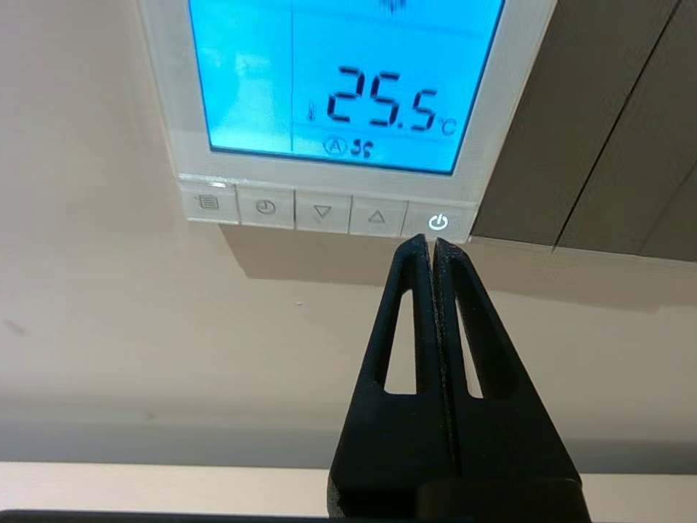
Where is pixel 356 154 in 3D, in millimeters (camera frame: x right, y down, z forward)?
(3, -29, 128)

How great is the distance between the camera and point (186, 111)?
121mm

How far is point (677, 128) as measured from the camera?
0.12 m

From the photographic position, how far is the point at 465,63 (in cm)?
10.8

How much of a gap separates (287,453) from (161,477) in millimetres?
71

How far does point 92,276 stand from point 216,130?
102mm

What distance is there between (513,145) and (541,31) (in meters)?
0.03

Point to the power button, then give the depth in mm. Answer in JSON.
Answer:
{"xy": [438, 222], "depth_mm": 142}

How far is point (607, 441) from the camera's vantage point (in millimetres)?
298

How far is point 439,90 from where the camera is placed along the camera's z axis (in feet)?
0.37

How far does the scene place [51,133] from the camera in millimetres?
146

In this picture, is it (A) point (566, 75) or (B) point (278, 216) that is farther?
(B) point (278, 216)

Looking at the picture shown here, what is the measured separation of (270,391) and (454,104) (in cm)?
19.0

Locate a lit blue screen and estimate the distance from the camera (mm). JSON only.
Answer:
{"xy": [340, 80], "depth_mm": 114}

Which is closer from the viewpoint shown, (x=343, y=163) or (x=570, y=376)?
(x=343, y=163)

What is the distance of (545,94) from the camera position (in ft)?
0.38

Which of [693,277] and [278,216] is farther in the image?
[693,277]

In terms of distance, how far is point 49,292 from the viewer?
0.20 m

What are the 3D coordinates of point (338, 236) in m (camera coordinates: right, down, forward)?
(-0.003, -0.009, 0.172)
